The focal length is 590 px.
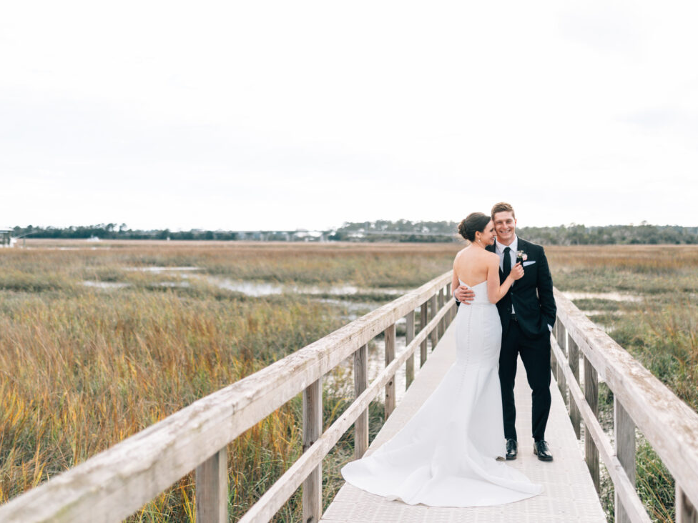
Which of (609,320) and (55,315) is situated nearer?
(55,315)

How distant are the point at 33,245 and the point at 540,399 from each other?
75576 millimetres

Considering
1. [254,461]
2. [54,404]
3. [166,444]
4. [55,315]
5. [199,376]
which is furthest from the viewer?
[55,315]

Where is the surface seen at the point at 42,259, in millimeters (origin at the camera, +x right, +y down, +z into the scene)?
(-14840, -85, 28353)

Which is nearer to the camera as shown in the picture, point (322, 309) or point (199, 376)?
point (199, 376)

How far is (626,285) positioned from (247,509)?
1936 cm

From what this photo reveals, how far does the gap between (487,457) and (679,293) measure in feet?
52.7

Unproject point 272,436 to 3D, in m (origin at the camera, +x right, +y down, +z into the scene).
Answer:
(-0.55, 1.25, 4.16)

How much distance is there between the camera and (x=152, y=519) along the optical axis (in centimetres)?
298

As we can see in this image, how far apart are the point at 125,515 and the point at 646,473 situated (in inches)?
161

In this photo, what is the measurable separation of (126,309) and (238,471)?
7.63 meters

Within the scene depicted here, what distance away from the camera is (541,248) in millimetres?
3465

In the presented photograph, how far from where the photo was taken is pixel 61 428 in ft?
14.6

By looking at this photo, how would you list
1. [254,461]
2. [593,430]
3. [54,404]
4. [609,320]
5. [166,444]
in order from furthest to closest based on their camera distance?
[609,320] > [54,404] > [254,461] > [593,430] > [166,444]

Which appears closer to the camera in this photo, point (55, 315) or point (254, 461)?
point (254, 461)

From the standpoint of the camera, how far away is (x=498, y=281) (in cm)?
343

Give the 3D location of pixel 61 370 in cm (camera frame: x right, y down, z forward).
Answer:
(-294, 111, 597)

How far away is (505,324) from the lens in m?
3.53

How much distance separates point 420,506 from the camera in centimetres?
290

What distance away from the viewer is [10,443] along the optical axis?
434 centimetres

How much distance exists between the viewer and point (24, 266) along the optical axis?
23.8 metres

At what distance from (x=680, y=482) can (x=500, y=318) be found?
6.97 ft

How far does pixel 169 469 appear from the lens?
1.28 meters
